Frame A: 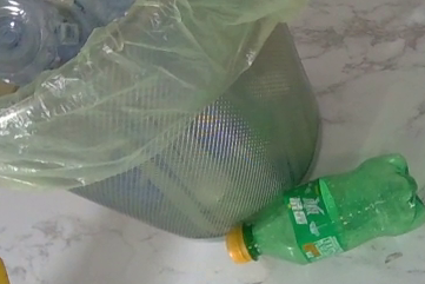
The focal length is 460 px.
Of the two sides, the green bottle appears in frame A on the right.
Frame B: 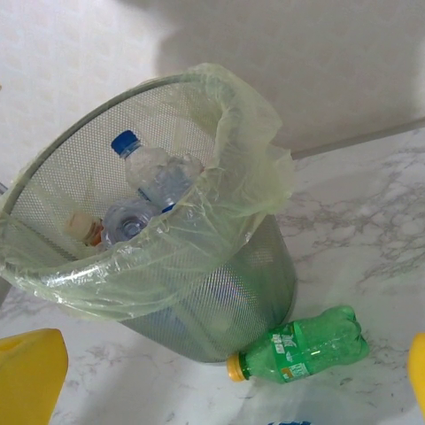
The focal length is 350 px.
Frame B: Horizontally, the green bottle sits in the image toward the right.
